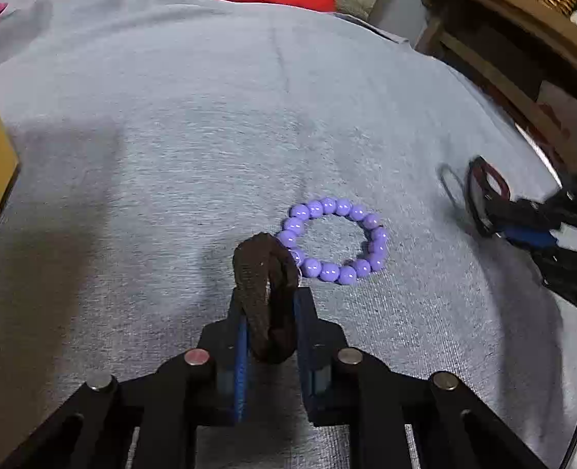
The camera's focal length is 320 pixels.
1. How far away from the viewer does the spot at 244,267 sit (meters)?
0.112 m
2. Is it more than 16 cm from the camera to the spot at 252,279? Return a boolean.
false
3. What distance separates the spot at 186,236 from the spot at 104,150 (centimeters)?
8.0 cm
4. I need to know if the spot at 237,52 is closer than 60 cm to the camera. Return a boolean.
true
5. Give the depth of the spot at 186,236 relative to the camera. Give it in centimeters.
14.3 cm
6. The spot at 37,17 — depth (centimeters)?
23.3 cm
